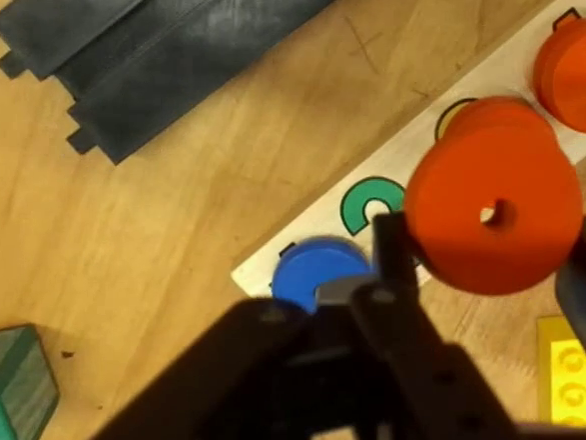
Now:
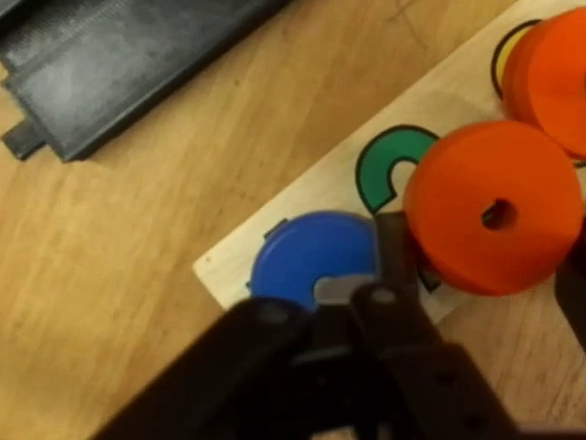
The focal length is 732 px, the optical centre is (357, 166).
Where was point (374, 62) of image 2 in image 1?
[341, 85]
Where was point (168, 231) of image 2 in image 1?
[190, 203]
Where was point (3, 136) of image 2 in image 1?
[67, 138]
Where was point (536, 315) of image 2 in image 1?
hidden
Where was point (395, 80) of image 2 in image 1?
[356, 98]
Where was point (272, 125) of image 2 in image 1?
[264, 130]
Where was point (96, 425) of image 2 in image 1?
[145, 328]
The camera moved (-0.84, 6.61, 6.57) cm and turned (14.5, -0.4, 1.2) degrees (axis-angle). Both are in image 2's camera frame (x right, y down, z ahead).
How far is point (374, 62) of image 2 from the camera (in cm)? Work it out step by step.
Match in image 1: (341, 85)
Lens distortion: small
Without the rotation = (341, 85) rotated by (-14.5, 0.4, -1.2) degrees = (346, 272)
Shift in y = 272 - 62 = 210 px
Pixels from centre = 272 - 166 = 106 px
Depth = (focal length * move down - pixels from centre * move ahead) / shift = (732 * 6.61 - 106 * 6.57) / 210 = (4838.52 - 696.42) / 210 = 4142.1 / 210 = 19.7 cm
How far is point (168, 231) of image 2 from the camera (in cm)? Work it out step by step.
Match in image 1: (190, 203)
Lens distortion: small
Without the rotation = (190, 203) rotated by (-14.5, 0.4, -1.2) degrees = (191, 399)
Shift in y = 399 - 231 = 168 px
Pixels from centre = 399 - 166 = 233 px
Depth = (focal length * move down - pixels from centre * move ahead) / shift = (732 * 6.61 - 233 * 6.57) / 168 = (4838.52 - 1530.81) / 168 = 3307.71 / 168 = 19.7 cm
